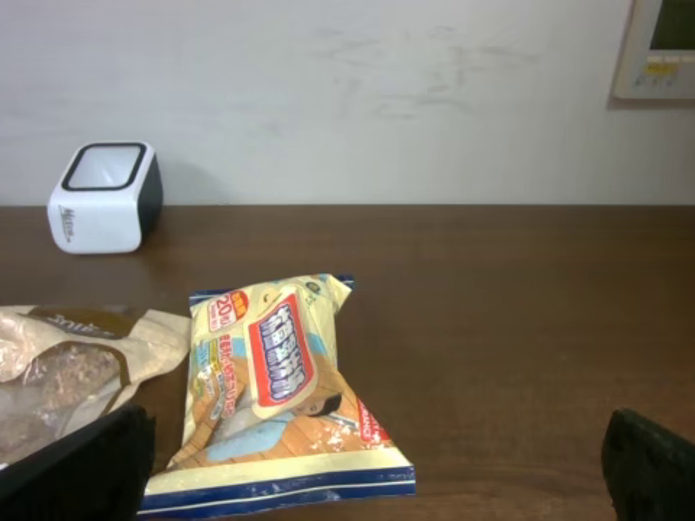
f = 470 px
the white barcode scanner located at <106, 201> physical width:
117 mm.
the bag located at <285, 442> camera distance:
234 mm.
